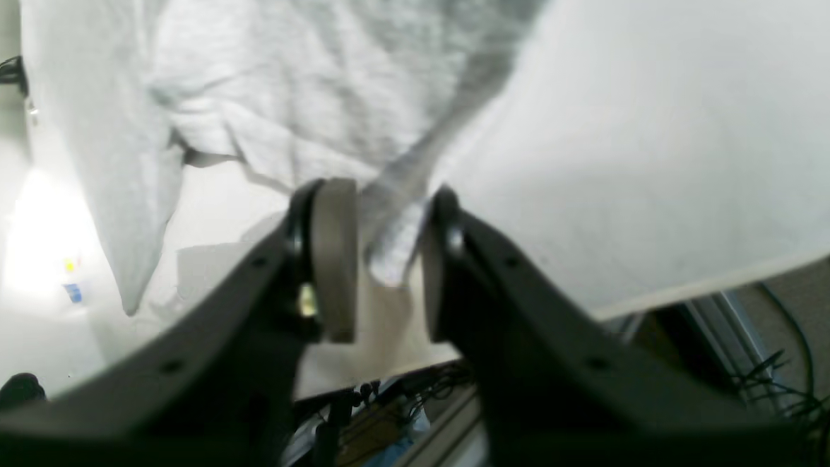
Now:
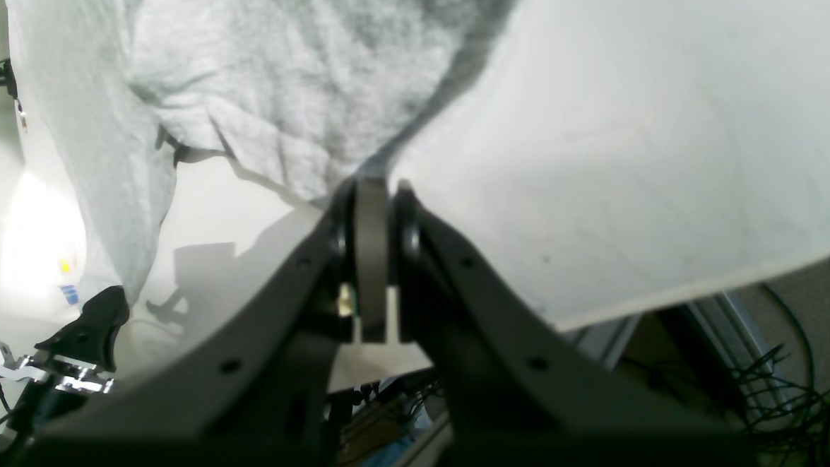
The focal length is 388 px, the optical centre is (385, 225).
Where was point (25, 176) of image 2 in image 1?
[32, 175]
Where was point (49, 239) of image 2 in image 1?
[53, 238]
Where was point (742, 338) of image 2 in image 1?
[743, 343]
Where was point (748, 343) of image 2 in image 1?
[748, 348]
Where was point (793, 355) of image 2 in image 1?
[793, 361]
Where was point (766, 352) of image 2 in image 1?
[767, 358]
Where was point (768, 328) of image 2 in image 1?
[768, 333]
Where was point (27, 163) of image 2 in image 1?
[35, 162]
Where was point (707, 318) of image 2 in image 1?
[707, 322]
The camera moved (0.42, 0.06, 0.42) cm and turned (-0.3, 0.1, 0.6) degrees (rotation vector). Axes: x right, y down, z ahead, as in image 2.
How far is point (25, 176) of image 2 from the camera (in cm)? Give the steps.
Match in image 1: (32, 175)
Lens distortion: small
Without the rotation = (32, 175) rotated by (0.3, -0.1, -0.6) degrees = (30, 177)
Disparity in x = 30 - 25 = 5 px, too small to triangulate
Depth: about 90.7 cm
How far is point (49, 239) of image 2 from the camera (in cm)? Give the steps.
Match in image 1: (53, 238)
Lens distortion: small
Without the rotation = (53, 238) rotated by (0.3, -0.1, -0.6) degrees = (52, 239)
Disparity in x = 52 - 49 = 3 px, too small to triangulate
Depth: about 87.8 cm
